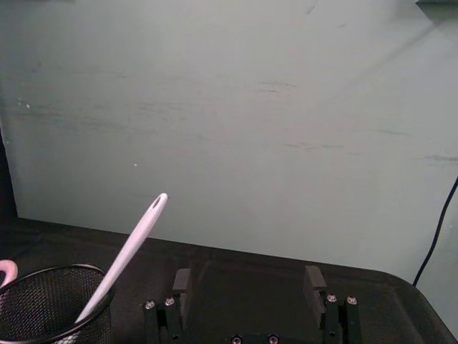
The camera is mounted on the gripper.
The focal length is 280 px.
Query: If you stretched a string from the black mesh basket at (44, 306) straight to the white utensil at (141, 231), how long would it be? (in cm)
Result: 11.8
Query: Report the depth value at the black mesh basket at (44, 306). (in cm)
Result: 25.2
